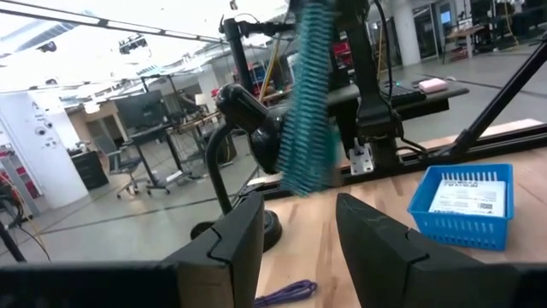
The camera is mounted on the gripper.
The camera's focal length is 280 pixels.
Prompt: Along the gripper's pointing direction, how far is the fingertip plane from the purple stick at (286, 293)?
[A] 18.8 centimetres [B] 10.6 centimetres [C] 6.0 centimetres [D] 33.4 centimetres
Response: A

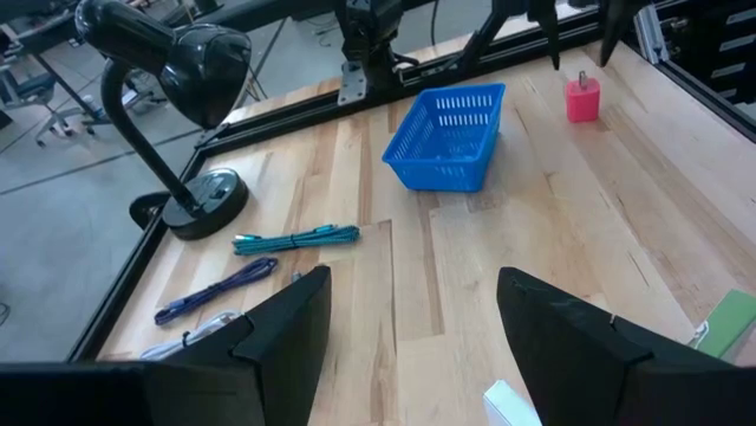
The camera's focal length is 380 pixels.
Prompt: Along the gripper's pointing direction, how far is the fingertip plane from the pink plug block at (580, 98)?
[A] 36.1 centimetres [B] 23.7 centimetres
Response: A

